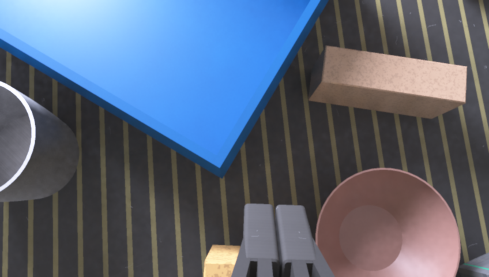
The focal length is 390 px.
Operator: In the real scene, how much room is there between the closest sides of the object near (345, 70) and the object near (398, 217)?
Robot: 52 millimeters
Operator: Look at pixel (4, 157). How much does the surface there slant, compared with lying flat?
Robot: 0°
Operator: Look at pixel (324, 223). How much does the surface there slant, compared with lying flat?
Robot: 54°
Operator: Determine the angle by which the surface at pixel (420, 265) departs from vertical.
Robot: 41°
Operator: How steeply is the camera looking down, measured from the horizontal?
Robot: 79°
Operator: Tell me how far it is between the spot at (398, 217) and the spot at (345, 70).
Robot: 122 millimeters
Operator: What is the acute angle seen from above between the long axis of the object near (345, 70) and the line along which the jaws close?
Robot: 6°
